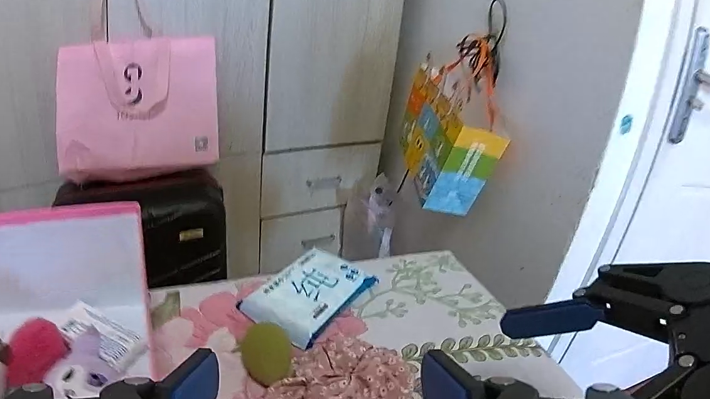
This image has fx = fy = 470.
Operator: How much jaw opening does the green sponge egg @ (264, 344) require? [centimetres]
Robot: Close to 4 centimetres.
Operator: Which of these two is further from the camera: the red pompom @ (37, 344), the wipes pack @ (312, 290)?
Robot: The wipes pack is further.
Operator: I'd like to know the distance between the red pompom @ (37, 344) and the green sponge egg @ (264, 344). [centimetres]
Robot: Looks like 18 centimetres.
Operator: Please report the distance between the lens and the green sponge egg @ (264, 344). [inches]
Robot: I'd estimate 14 inches.
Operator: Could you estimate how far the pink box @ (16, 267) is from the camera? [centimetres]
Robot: That's 35 centimetres.
